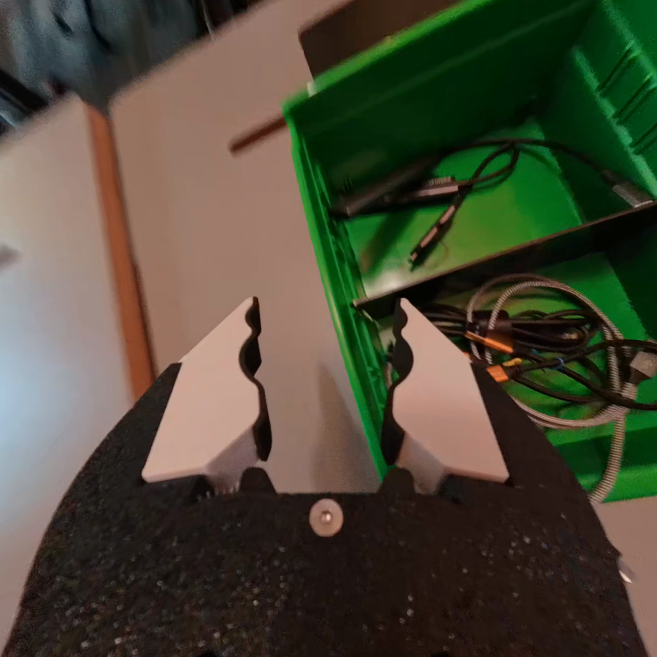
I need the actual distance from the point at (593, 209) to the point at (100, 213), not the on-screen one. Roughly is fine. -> approx. 0.49 metres
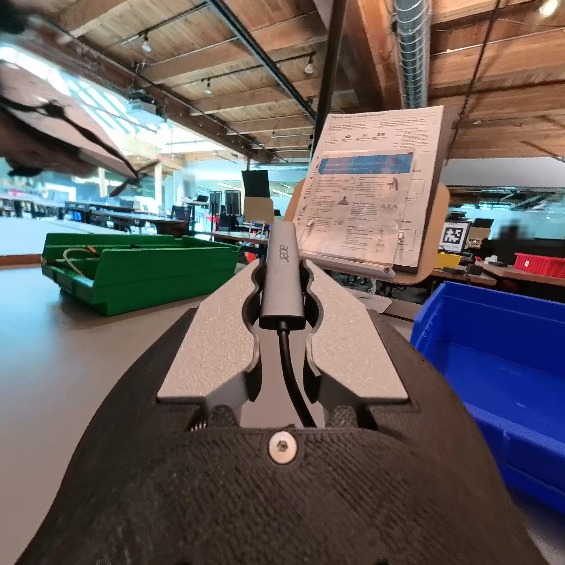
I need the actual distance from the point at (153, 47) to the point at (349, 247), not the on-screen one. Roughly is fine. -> approx. 5.66 metres
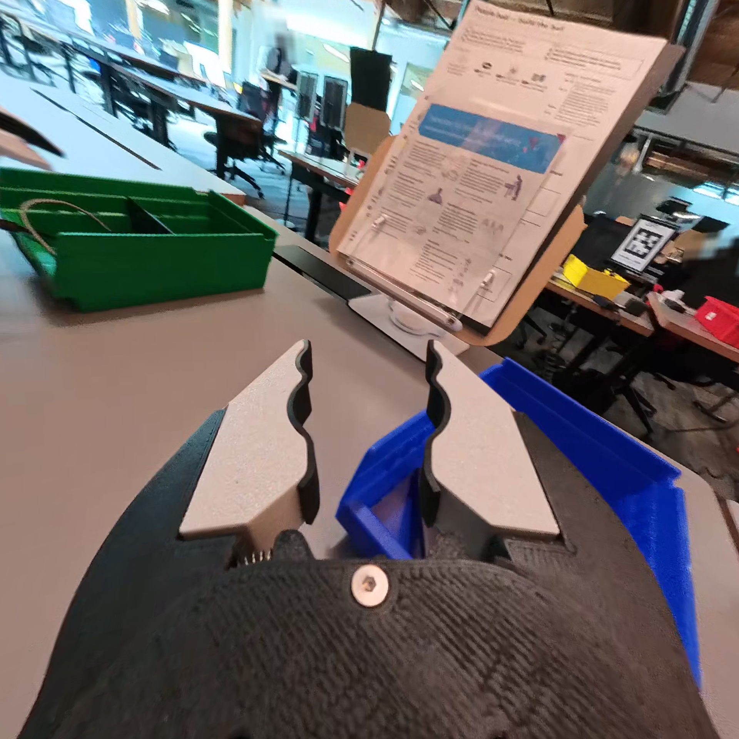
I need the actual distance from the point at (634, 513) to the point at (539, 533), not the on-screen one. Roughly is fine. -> approx. 0.38 metres
